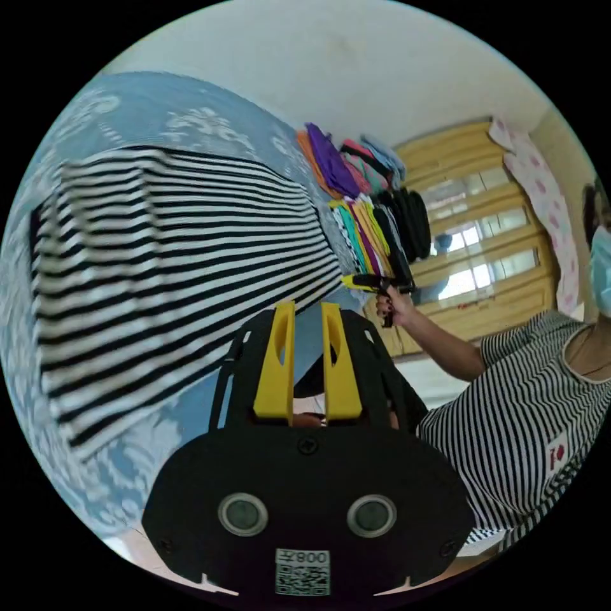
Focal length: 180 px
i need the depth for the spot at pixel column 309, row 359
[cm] It's about 43.4 cm away.
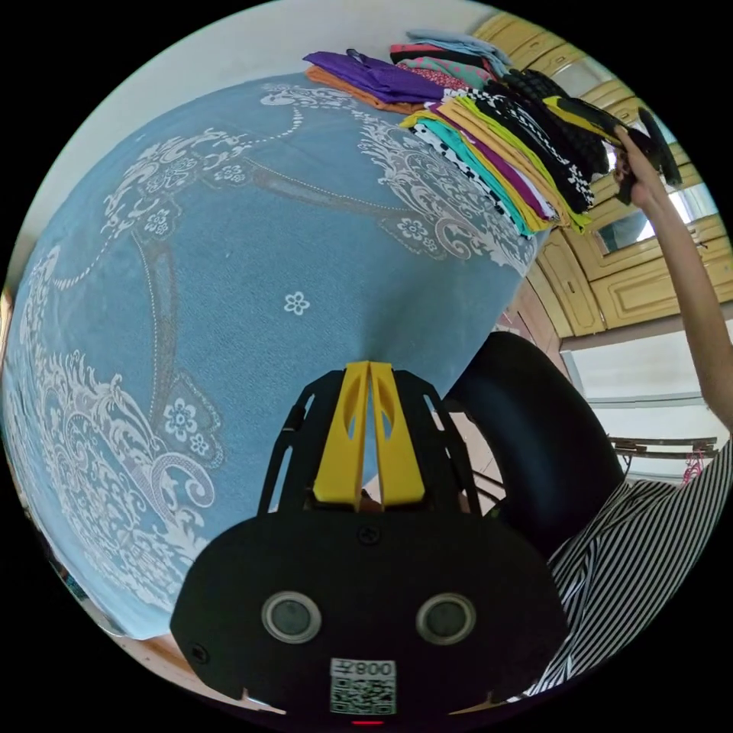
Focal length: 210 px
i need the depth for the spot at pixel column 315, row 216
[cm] It's about 25.8 cm away.
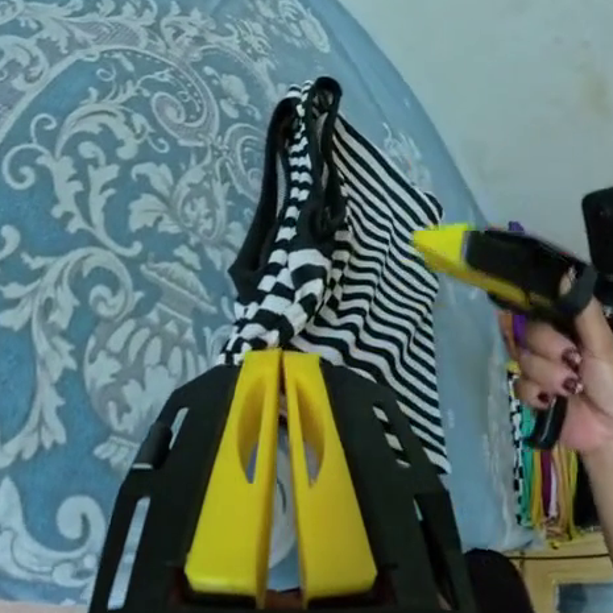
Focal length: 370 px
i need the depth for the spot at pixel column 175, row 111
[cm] It's about 29.5 cm away.
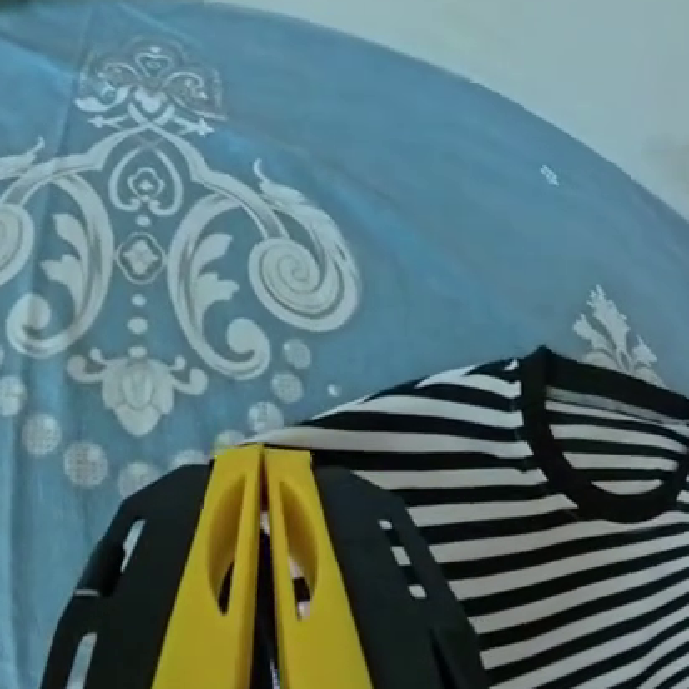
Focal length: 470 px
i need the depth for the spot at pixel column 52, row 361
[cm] It's about 24.2 cm away.
